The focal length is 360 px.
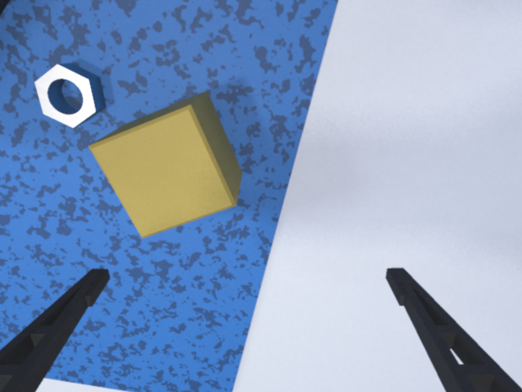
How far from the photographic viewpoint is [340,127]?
0.477 ft

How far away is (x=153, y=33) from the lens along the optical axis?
132mm

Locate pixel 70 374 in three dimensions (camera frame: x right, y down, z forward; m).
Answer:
(-0.103, 0.097, 0.199)

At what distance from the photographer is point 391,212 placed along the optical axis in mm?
160

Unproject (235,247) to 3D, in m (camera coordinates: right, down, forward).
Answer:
(-0.012, 0.023, 0.166)

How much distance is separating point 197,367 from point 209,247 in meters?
0.075

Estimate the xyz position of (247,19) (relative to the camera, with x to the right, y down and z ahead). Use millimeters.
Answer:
(-5, -63, 129)

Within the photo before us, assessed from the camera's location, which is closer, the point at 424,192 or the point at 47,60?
the point at 47,60

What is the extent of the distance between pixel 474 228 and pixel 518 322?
0.206 ft

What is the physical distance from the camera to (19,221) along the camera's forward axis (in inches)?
6.40

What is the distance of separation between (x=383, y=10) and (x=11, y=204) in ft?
0.558

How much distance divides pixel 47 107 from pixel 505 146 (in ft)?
0.585

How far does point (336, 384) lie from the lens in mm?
201

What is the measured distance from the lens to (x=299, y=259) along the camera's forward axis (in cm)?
17.0

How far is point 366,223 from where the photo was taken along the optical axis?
0.162m

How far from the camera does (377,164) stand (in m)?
0.151

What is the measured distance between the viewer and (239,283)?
0.174m

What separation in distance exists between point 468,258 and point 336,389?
10.2 cm

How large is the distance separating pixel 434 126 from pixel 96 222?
14.9 centimetres
